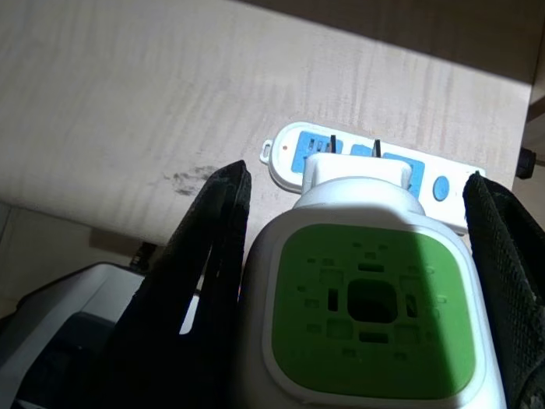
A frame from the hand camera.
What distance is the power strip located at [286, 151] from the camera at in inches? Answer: 15.2
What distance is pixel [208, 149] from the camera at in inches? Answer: 16.3
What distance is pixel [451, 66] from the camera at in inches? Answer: 16.6
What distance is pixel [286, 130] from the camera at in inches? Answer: 15.3
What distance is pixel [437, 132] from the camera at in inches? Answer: 16.2
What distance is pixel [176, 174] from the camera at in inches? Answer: 16.2
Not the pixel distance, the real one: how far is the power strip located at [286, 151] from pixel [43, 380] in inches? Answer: 31.9
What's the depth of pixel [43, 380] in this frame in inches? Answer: 37.9
